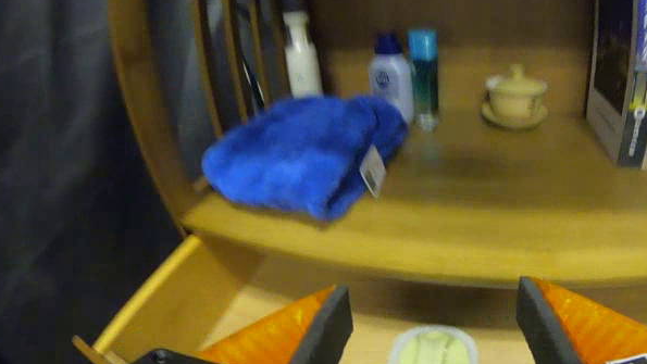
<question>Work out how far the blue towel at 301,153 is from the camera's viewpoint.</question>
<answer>about 32.9 cm</answer>
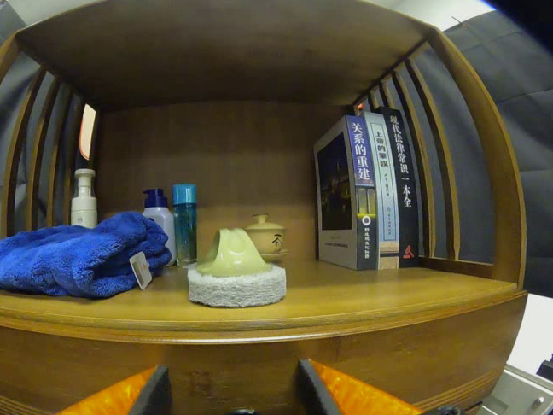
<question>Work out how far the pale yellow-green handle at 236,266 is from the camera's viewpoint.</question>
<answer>about 19.1 cm</answer>
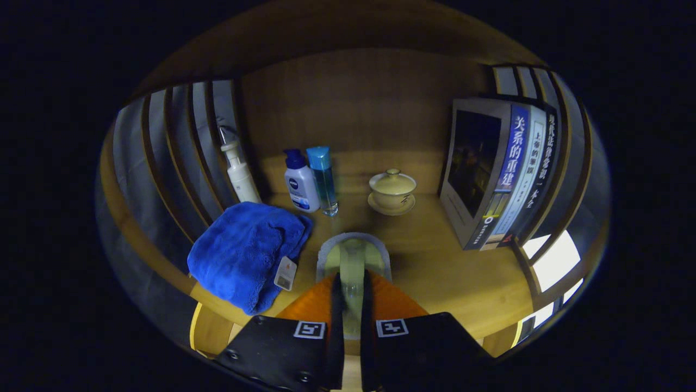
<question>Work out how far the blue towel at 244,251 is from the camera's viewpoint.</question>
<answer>about 19.1 cm</answer>
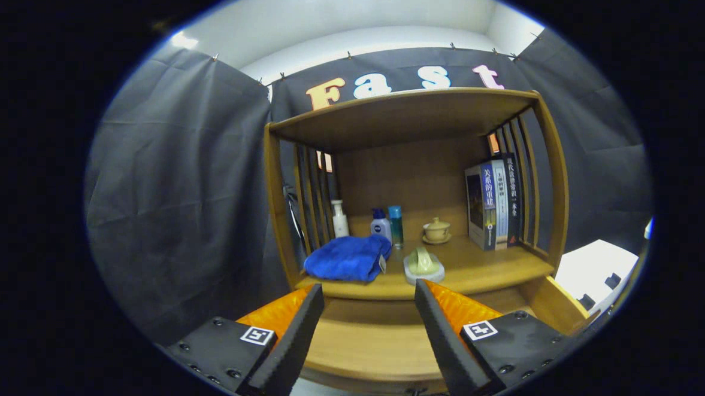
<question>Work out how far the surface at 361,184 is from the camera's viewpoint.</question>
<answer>about 70.8 cm</answer>
